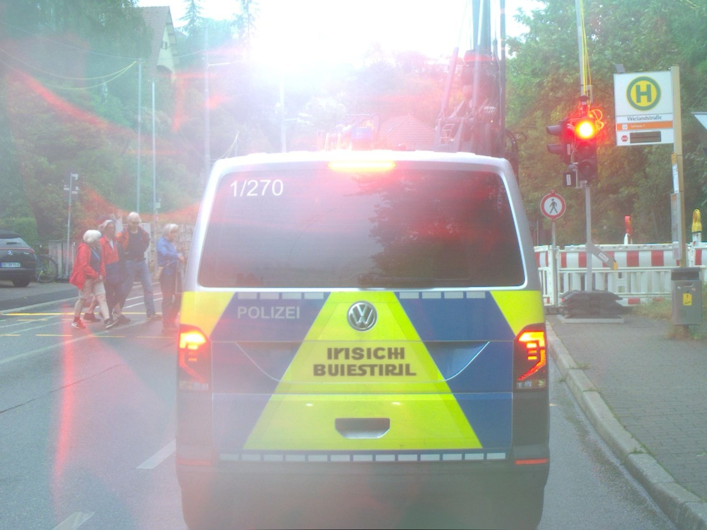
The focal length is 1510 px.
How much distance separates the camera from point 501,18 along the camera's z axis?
5788 centimetres

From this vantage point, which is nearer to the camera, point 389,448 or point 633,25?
point 389,448

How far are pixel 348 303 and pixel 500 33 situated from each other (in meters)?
52.1

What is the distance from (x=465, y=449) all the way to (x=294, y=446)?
80 cm

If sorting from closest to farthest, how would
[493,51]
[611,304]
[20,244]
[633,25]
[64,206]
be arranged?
1. [611,304]
2. [633,25]
3. [20,244]
4. [64,206]
5. [493,51]

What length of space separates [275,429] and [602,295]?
17.6 metres

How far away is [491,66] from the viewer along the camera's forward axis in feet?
186

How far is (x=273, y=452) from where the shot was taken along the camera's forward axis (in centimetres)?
703

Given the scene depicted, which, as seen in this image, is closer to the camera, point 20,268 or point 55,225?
point 20,268

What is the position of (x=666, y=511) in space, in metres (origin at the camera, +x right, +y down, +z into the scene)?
(1.77, 1.38, 8.52)

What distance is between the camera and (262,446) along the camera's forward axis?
7.03 metres

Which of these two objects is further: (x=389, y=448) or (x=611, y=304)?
(x=611, y=304)

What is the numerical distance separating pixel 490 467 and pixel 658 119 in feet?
41.8

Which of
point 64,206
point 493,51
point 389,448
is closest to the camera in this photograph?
point 389,448

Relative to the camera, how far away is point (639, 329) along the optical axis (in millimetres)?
21089

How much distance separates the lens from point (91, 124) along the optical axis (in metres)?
43.8

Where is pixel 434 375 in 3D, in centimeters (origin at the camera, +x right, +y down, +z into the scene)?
(38, 51, 701)

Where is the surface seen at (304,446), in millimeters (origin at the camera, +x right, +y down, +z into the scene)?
(-226, 839, 7027)

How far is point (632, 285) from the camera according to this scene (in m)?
24.0

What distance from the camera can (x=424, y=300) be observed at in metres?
6.99

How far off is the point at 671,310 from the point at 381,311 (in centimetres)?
1663

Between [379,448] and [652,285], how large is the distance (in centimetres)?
1774

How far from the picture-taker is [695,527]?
7699mm
